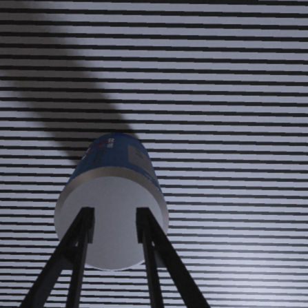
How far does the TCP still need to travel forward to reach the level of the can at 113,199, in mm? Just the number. 26
